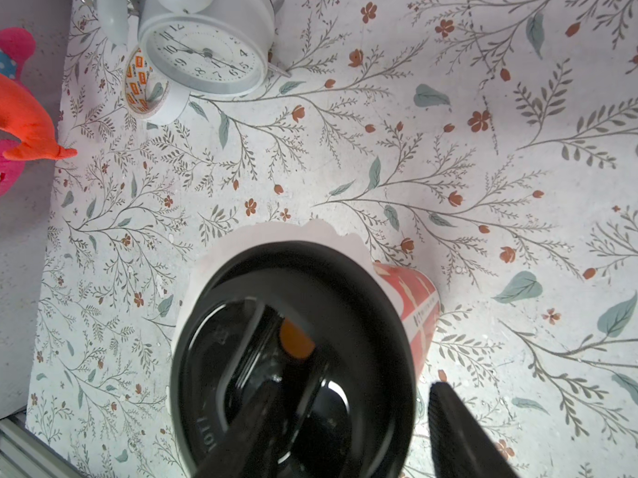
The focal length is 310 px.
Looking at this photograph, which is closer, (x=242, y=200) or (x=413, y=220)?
(x=413, y=220)

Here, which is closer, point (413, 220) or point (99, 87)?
point (413, 220)

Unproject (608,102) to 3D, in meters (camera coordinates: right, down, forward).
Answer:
(0.203, -0.090, 0.191)

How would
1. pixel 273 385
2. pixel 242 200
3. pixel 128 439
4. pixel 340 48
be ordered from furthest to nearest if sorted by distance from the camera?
pixel 128 439
pixel 242 200
pixel 340 48
pixel 273 385

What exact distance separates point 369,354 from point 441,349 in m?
0.190

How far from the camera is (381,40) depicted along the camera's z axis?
0.272 metres

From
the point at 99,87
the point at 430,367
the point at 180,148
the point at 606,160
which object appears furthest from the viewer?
the point at 99,87

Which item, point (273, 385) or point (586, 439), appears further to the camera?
point (586, 439)

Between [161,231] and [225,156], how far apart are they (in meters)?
0.130

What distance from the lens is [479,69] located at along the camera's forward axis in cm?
23.2

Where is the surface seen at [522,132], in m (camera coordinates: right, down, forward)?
(0.156, -0.076, 0.218)

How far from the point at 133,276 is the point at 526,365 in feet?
1.495

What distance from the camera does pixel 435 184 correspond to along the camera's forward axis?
0.251m

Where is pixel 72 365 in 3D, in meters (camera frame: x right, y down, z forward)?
(-0.356, 0.171, 0.510)

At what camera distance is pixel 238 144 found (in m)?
0.356

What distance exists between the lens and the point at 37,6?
0.530 metres

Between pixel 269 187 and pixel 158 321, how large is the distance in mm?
223

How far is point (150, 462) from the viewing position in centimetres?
42.7

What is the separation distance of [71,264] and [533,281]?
0.603m

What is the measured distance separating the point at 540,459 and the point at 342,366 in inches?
9.27

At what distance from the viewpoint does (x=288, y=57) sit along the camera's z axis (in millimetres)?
323

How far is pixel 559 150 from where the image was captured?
8.12 inches

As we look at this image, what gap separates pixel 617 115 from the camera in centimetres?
18.9
